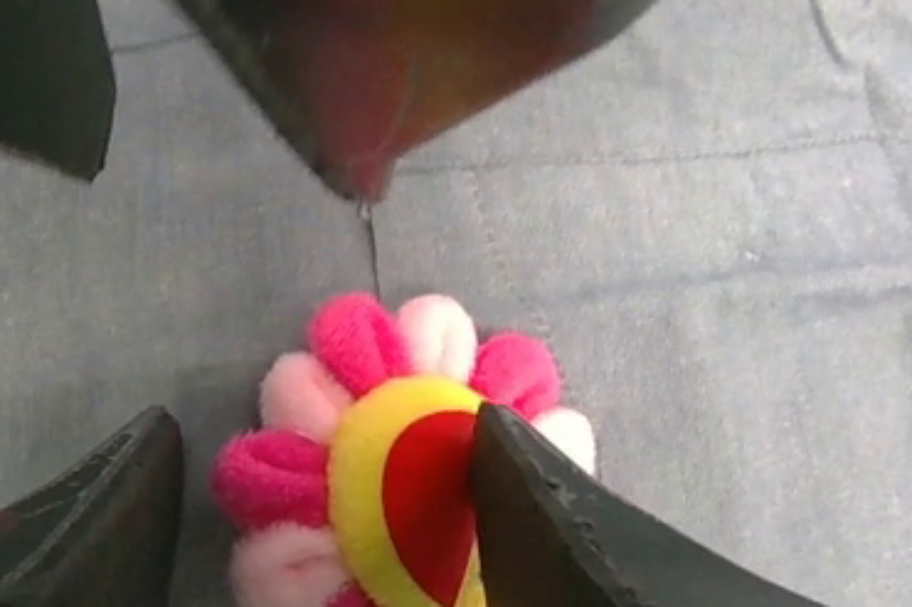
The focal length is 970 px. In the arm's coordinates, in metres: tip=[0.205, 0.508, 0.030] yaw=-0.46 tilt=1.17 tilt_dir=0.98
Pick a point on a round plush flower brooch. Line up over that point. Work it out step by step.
Round plush flower brooch: pixel (346, 497)
Where the gripper would land: (325, 425)
Gap right in the picture ~ 0.000 m
Gap up in the picture ~ -0.011 m
Picture right, in the arm's axes = (cos(yaw), sin(yaw)) = (cos(-0.46), sin(-0.46)) = (0.896, -0.444)
Picture up, in the arm's axes = (-sin(yaw), cos(yaw)) = (0.444, 0.896)
Move = gap right * picture right + gap up * picture up = 0.000 * (0.896, -0.444) + (-0.011) * (0.444, 0.896) = (-0.005, -0.010) m
Goal = tip + move = (0.205, 0.508) + (-0.005, -0.010) = (0.200, 0.498) m
Distance to move = sqrt((-0.005)**2 + (-0.010)**2) = 0.011 m
Lined up to begin with (within 0.02 m)? 0.011 < 0.02, so yes
